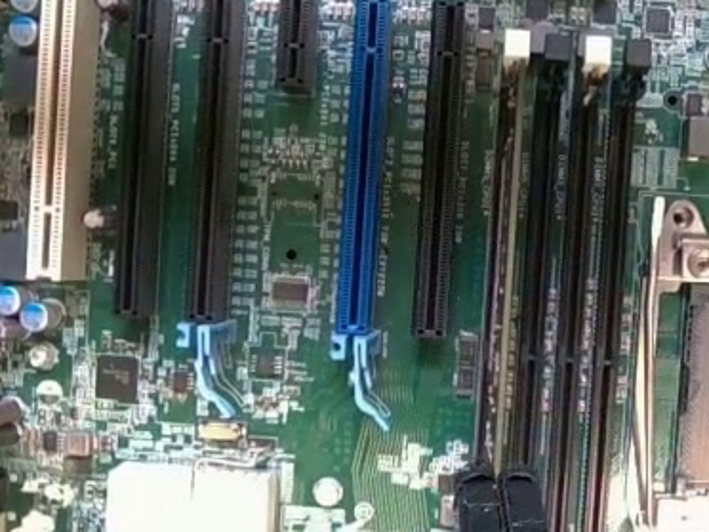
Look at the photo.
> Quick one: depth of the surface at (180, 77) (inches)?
8.5 in, roughly.
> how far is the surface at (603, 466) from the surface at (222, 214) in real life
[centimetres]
Close to 12.5 cm.
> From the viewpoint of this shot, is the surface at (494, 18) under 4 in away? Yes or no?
no
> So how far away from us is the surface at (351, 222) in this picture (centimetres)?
It's roughly 20.3 cm from the lens.
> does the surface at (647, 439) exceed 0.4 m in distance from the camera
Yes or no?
no
